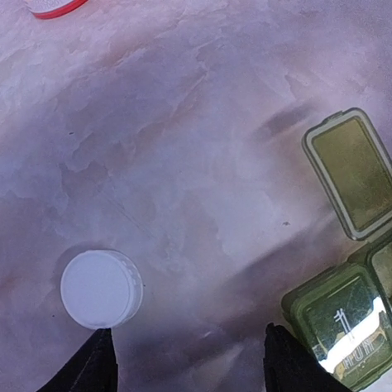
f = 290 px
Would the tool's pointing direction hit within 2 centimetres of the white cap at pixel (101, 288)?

Nope

